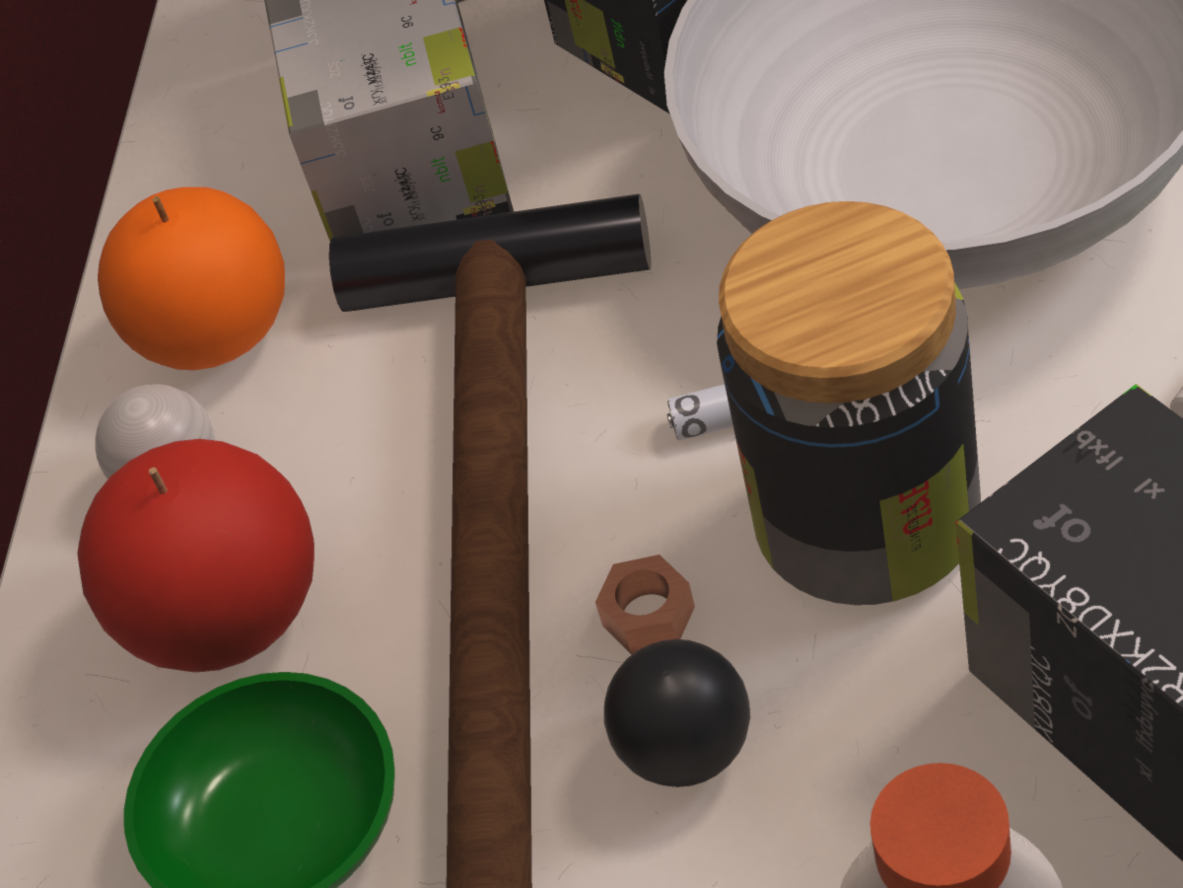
**Judging from the image, how far is the ball at (x=676, y=712) from the jar at (x=851, y=400), in centimetres? A rough figure will do. Number only.**
10

**Judging from the image, how far is the nut at (x=637, y=585) from the bowl at (x=261, y=787), in centimetres? A rough figure will do. Number only.**
13

**Judging from the image, how far is the spot at pixel (x=262, y=717) from the spot at pixel (x=276, y=262), in centimetres? A rough figure will do. Number only.**
17

**Judging from the image, how far is the spot at pixel (x=125, y=85) from the spot at pixel (x=465, y=78), in centimetres? A rough figure will do. Number only.**
127

**Judging from the image, how far is the spot at pixel (x=857, y=248) from the spot at pixel (x=453, y=62), in centimetres? A rough figure will do. Number only.**
20

